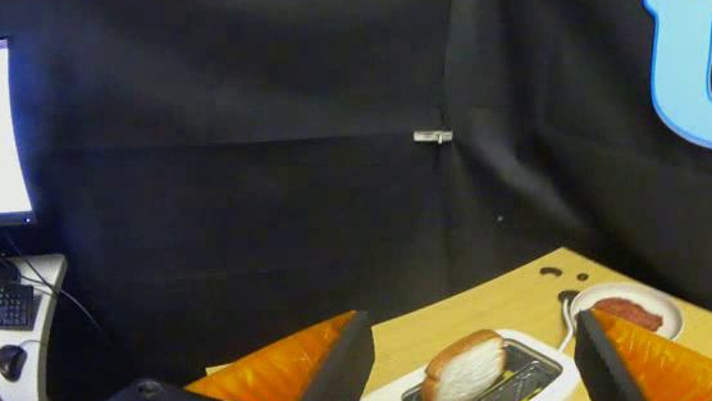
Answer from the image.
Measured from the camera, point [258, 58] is 30.6 in away.
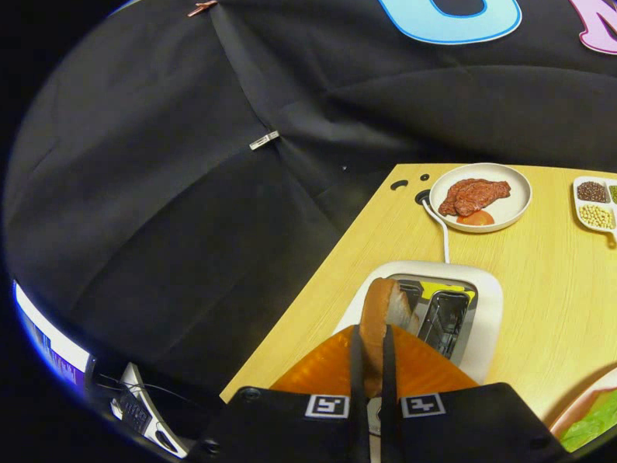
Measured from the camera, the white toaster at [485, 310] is 4.8 in away.
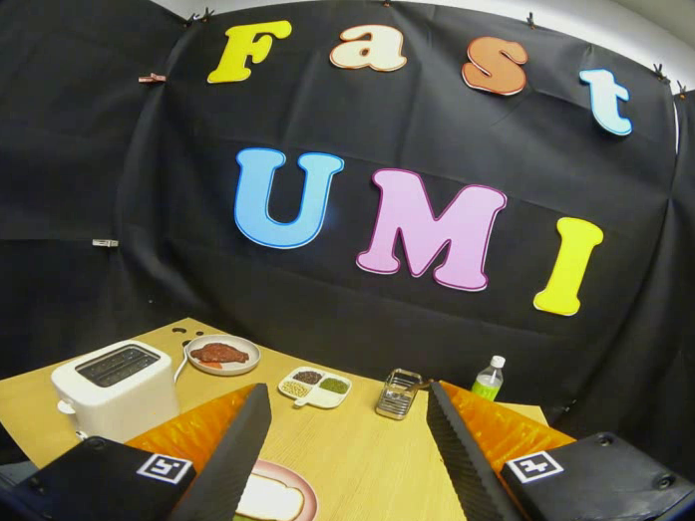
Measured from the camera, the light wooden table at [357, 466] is 18.3 in away.
